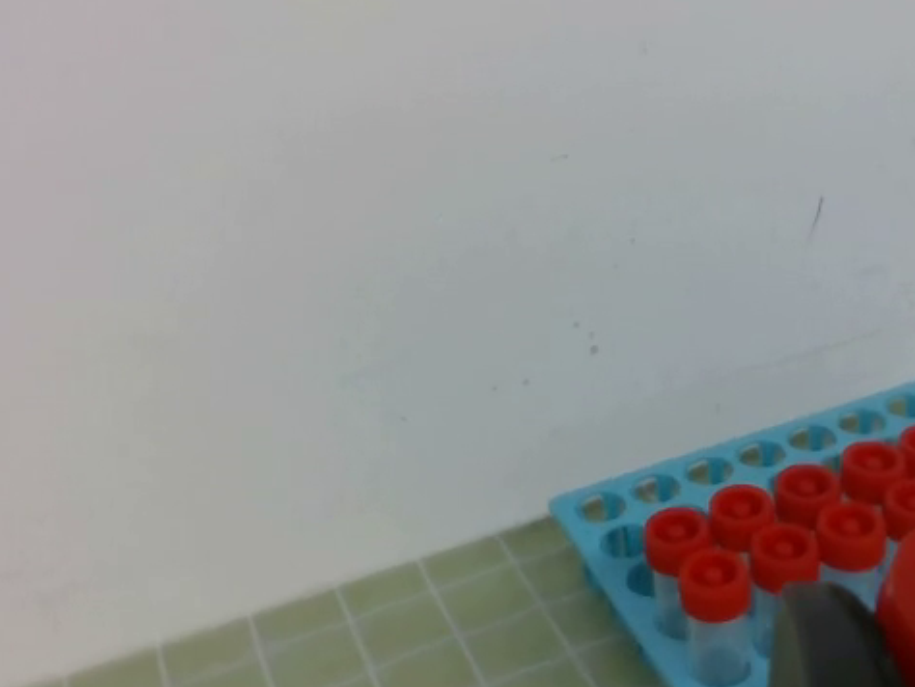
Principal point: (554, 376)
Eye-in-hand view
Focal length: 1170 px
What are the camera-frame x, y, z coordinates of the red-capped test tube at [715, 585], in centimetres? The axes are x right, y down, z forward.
(7.1, 9.1, 51.8)

